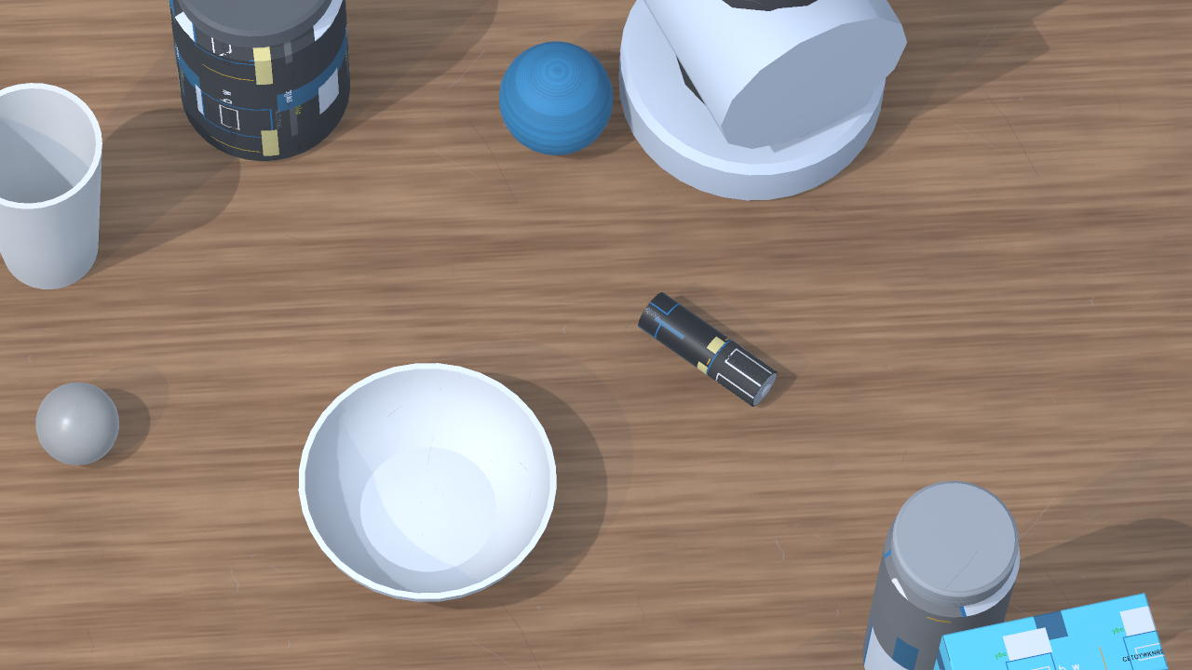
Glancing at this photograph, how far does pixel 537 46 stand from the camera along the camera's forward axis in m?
2.189

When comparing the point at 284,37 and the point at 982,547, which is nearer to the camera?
the point at 982,547

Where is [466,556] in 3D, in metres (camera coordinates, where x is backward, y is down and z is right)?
(-2.116, 0.106, -0.062)

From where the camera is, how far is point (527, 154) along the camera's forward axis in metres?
2.215

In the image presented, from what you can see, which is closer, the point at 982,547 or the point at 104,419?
the point at 982,547

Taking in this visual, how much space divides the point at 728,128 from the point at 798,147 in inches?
2.55

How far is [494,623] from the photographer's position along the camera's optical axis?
2.106 metres

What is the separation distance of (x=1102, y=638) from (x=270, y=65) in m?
0.499

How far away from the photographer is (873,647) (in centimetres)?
206.0

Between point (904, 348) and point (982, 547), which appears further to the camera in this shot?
point (904, 348)

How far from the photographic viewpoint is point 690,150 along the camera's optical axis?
2.180 meters

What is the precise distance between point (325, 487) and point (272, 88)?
0.640ft

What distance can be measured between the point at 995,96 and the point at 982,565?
0.355m

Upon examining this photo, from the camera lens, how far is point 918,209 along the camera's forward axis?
220.7 centimetres

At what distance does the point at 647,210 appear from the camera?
7.228 ft

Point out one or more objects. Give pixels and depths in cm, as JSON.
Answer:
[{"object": "ball", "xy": [556, 98], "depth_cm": 216.9}, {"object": "cup", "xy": [46, 169], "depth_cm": 216.4}]

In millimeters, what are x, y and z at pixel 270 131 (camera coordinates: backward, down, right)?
(-2176, -100, -160)

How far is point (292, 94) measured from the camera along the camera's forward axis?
7.050 ft
